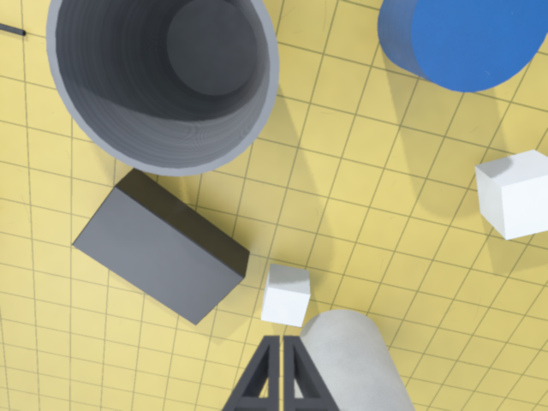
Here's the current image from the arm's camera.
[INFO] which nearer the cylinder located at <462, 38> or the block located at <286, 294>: the cylinder
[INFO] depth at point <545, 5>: 133 millimetres
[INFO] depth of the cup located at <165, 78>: 194 millimetres
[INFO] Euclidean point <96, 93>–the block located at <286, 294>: 152 millimetres
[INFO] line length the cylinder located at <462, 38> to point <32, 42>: 207 millimetres
